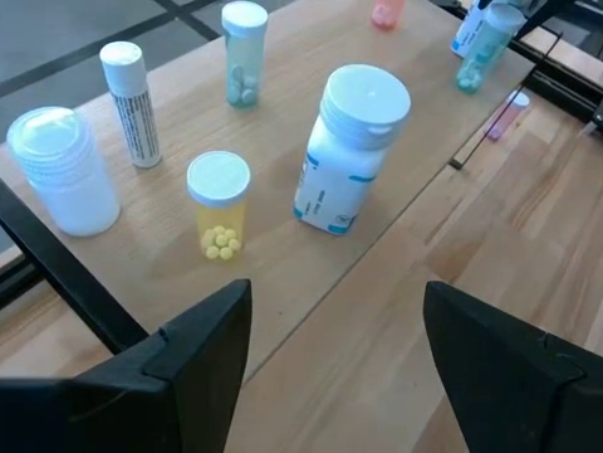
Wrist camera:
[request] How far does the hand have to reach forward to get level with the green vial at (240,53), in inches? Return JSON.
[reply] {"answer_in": 6.7}
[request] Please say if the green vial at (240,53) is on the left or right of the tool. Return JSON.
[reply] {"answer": "left"}
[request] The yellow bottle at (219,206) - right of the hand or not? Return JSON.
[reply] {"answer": false}
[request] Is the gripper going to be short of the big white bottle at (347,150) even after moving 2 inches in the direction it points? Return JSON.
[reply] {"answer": true}
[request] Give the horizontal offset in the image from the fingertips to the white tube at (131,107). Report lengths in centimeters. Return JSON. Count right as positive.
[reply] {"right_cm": -9.8}
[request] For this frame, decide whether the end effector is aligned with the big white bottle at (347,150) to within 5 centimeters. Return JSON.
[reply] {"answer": true}
